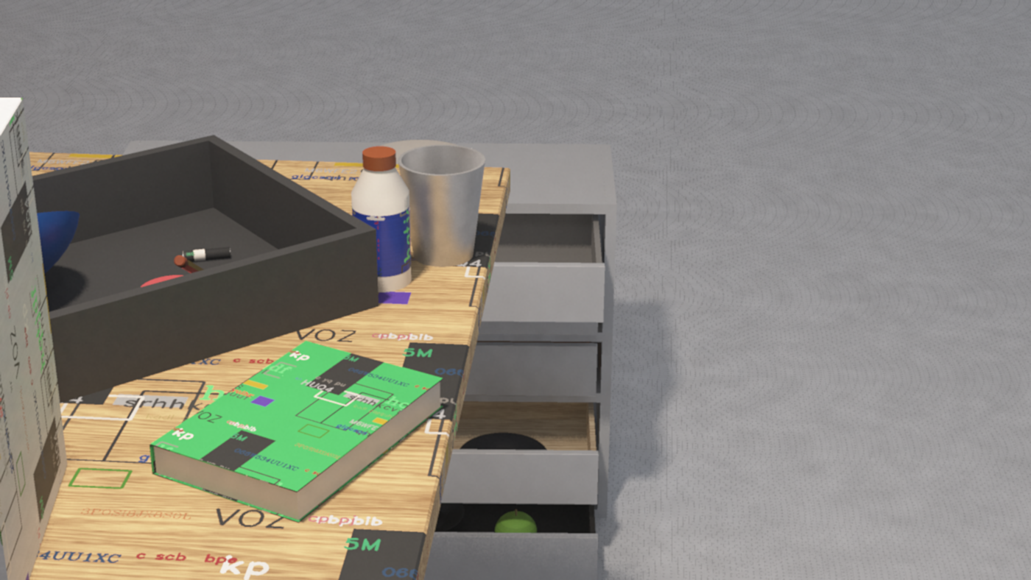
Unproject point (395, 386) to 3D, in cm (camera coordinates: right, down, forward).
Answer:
(-9.4, 7.6, 135.4)

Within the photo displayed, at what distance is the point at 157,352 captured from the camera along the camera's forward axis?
55.98 inches

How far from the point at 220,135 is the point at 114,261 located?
2852mm

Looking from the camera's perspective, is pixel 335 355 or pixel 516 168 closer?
pixel 335 355

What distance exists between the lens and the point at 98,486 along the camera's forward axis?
126.8 cm

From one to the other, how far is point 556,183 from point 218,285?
125.6cm

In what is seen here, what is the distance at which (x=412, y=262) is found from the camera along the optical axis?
163.5cm

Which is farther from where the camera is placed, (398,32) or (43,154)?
(398,32)

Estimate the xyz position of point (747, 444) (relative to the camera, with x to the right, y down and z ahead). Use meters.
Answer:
(0.405, 0.270, 3.014)

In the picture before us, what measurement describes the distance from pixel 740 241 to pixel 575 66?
1.30 metres

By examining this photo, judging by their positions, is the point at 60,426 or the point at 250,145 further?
the point at 250,145

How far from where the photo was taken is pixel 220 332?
4.766 feet

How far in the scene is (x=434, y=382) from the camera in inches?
53.60

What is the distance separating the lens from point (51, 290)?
5.143 ft

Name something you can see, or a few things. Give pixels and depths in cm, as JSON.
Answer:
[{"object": "battery", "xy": [207, 254], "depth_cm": 162.4}, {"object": "book", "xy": [297, 430], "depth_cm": 129.2}]

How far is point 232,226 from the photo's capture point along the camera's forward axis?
1.70 metres

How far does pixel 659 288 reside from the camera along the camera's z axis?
11.808 ft

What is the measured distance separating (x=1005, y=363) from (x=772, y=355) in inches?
17.40
